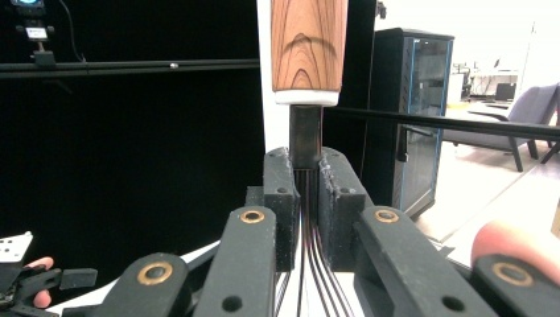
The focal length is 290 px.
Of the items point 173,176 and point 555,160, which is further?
point 555,160

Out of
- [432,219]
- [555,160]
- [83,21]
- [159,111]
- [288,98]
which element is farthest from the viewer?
[555,160]

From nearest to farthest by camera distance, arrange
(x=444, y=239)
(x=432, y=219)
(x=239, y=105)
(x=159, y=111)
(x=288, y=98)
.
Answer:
(x=288, y=98), (x=159, y=111), (x=239, y=105), (x=444, y=239), (x=432, y=219)

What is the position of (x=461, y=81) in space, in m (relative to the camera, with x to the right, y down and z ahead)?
(2.707, -1.143, 4.236)

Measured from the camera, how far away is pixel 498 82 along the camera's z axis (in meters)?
3.913

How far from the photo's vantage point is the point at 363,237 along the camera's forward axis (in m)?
0.071

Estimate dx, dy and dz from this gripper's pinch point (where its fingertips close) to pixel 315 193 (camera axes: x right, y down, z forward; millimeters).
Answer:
(3, 5, -17)

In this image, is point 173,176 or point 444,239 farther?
point 444,239

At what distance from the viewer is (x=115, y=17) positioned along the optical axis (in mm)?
951

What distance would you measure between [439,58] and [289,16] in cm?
180.6

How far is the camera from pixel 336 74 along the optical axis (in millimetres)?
89

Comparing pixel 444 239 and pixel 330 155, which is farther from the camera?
pixel 444 239

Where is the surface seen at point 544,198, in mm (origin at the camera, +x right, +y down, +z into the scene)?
(1965, 301, 2112)

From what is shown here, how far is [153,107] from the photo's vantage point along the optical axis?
1.099 metres

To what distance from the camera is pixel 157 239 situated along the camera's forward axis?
1226 mm

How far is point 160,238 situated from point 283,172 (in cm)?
130.1

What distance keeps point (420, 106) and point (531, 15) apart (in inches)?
133.07

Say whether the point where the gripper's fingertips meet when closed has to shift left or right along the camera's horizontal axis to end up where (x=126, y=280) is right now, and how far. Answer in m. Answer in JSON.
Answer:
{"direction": "left", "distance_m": 0.038}

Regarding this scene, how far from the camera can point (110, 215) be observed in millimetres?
1093

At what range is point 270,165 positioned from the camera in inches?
3.61

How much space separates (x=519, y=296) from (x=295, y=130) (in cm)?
6.6

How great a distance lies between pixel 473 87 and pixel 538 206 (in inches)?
107.92

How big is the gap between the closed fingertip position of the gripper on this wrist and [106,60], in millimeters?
1085

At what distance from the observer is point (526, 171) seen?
104.50 inches

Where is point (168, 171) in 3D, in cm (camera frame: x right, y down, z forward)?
(-46.0, 5.4, 118.9)

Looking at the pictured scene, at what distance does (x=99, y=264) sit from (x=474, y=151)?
3.726m

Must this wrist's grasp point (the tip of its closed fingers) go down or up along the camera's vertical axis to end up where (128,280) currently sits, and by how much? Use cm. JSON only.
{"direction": "down", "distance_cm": 1.7}
